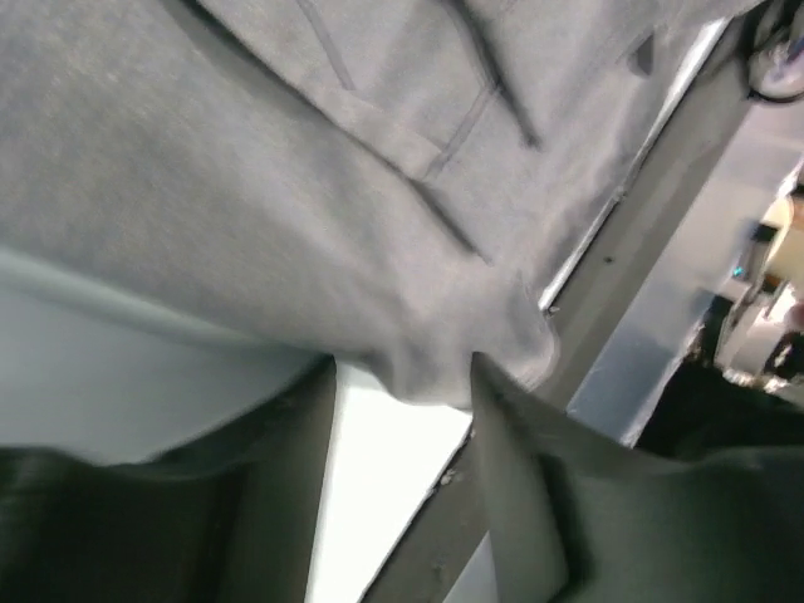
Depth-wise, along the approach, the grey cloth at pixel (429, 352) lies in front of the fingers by 0.5 in.
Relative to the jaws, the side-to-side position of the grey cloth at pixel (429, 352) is 0.4 in right.
